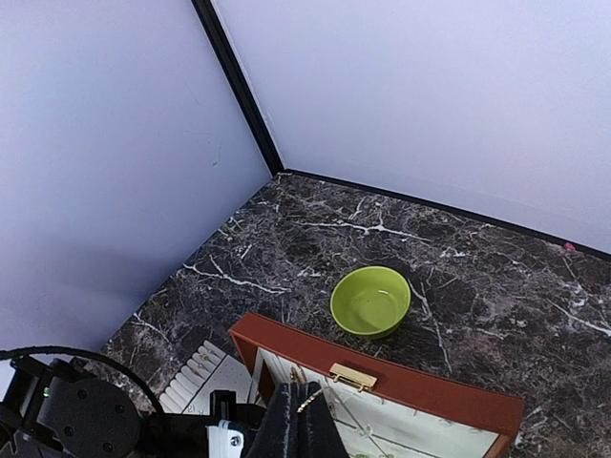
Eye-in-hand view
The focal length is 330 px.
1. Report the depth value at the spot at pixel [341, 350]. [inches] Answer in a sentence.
The spot at pixel [341, 350] has a depth from the camera of 8.9 in.
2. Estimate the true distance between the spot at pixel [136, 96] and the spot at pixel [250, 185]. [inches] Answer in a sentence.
Between the spot at pixel [136, 96] and the spot at pixel [250, 185], the distance is 15.3 in.
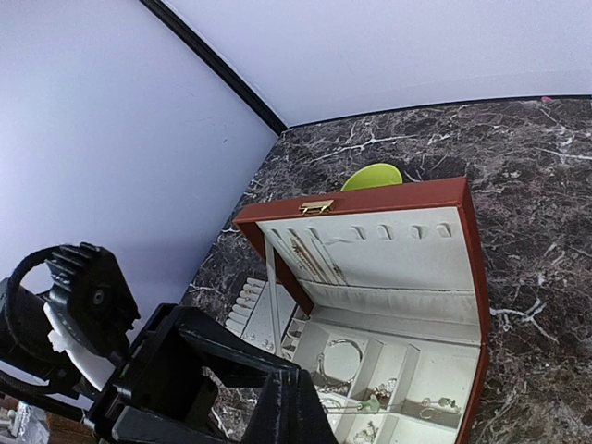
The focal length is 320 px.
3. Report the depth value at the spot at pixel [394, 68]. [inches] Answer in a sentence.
The spot at pixel [394, 68] has a depth from the camera of 22.0 in.
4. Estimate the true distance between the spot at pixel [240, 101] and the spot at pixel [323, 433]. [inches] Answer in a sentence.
Between the spot at pixel [240, 101] and the spot at pixel [323, 433], the distance is 36.3 in.
